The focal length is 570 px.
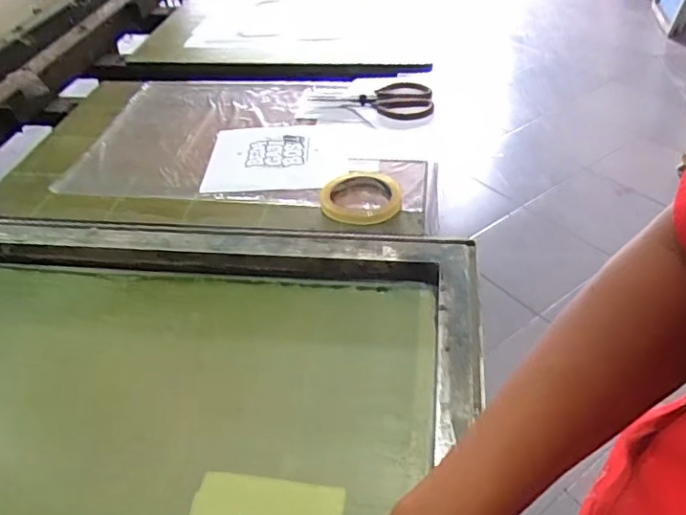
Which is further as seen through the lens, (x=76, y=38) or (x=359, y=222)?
(x=76, y=38)

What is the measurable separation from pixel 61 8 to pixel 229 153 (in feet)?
2.319

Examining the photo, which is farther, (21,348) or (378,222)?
(378,222)

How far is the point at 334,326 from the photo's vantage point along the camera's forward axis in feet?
1.837

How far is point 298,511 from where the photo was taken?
1.413ft

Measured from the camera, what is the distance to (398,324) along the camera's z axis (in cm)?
56.1

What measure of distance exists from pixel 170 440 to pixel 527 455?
0.299 m

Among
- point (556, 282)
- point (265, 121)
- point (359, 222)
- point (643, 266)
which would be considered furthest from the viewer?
point (556, 282)

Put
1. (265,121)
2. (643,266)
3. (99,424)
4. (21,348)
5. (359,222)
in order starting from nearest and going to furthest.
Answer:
(643,266), (99,424), (21,348), (359,222), (265,121)

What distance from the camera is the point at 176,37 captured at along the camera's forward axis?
3.678 feet

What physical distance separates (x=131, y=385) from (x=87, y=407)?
40 millimetres

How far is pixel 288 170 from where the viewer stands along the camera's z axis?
2.560 ft

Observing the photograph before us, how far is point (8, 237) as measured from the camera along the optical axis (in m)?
0.651

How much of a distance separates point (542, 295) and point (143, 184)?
207.3 cm

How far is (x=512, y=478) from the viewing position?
30.5 centimetres

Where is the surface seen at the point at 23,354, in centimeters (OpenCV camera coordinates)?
(-31.4, 9.6, 56.8)

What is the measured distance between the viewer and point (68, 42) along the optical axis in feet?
3.383

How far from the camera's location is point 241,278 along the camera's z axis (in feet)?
2.026

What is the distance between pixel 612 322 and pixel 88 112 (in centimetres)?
84.8

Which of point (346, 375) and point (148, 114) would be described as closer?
point (346, 375)

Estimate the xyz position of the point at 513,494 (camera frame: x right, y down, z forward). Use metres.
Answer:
(0.092, 0.127, 0.303)

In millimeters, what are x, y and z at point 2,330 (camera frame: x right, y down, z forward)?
(-349, 75, 592)

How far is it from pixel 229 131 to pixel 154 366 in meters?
0.428
